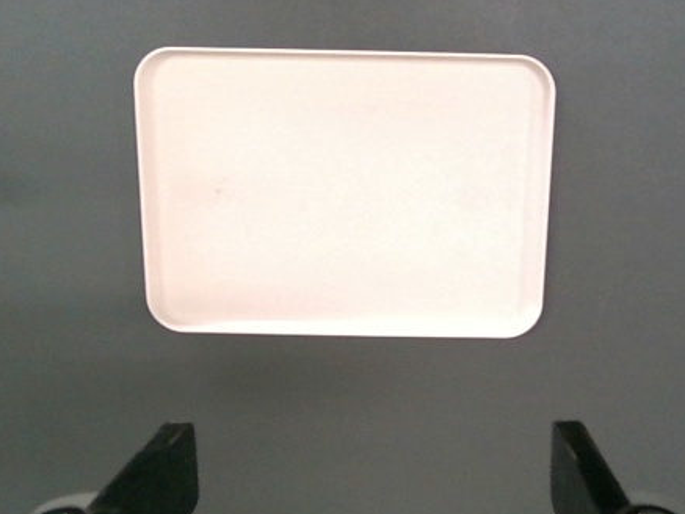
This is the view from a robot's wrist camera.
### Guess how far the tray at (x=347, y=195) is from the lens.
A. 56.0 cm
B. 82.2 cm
A.

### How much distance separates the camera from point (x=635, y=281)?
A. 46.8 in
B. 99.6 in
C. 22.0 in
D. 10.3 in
C.

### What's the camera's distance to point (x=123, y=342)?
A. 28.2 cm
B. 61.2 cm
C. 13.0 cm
B.

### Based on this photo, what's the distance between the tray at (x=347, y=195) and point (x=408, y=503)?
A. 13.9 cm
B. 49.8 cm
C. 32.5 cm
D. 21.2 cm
C.

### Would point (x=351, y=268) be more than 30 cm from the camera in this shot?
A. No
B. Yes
B.

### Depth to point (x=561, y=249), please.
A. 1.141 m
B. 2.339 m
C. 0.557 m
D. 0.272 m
C.

